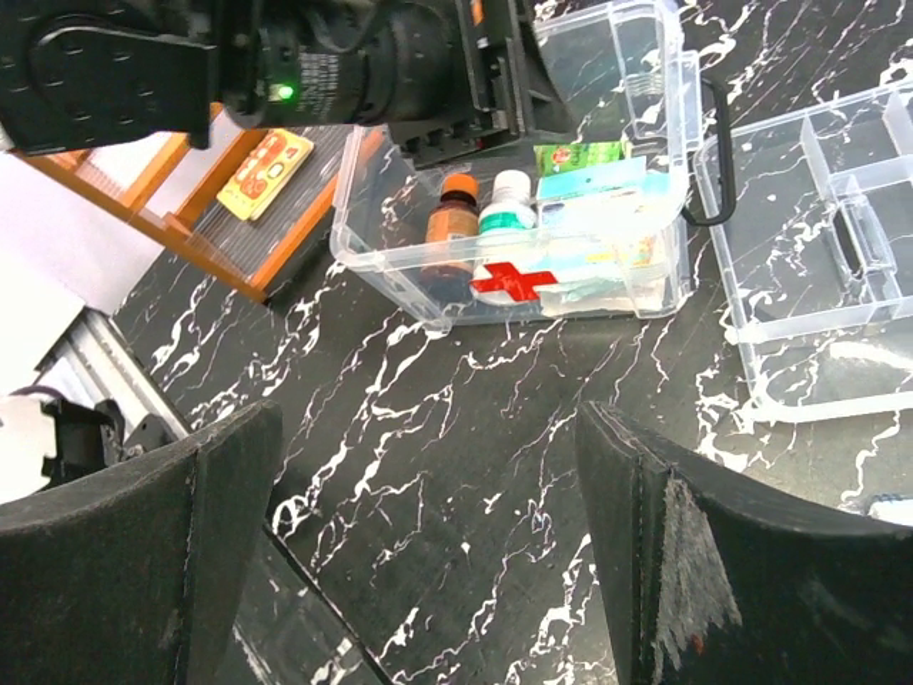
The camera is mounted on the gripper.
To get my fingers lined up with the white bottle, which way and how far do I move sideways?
Should be 50 mm to the right.

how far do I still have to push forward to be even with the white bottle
Something like 250 mm.

